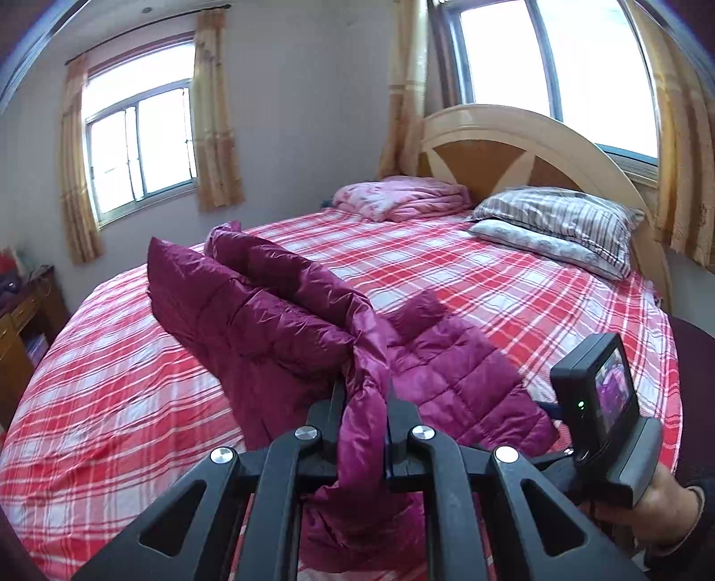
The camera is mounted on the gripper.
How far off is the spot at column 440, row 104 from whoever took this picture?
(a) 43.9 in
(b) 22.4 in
a
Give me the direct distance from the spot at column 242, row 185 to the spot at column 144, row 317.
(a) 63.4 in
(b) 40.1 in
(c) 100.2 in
a
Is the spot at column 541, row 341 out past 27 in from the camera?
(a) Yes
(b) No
b
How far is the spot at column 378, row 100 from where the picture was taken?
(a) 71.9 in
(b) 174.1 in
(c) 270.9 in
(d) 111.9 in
a
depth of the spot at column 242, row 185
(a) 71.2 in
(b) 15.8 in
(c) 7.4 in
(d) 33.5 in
a
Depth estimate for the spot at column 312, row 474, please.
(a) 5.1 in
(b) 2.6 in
b
